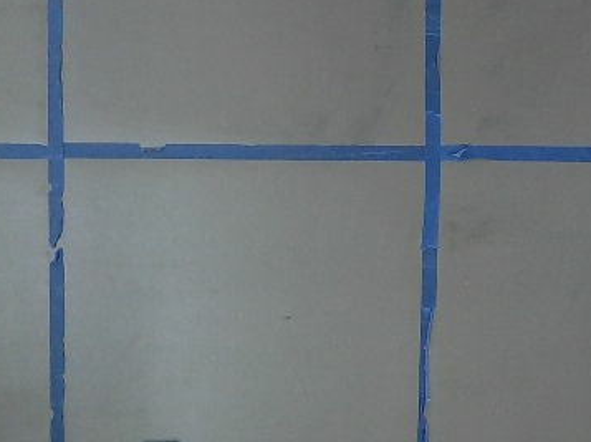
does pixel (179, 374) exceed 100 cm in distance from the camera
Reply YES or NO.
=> NO
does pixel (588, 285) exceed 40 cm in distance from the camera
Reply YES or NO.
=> YES
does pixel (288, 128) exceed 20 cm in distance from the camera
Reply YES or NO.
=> YES
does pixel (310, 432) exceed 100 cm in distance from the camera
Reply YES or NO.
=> NO
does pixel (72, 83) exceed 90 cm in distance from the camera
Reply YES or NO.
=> NO
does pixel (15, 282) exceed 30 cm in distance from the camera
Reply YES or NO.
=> YES
